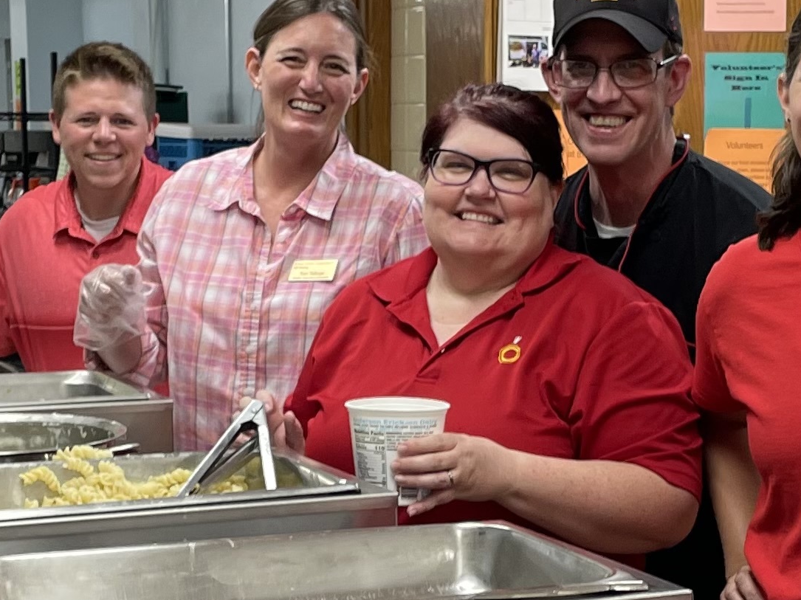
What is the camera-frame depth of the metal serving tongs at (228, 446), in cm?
225.2
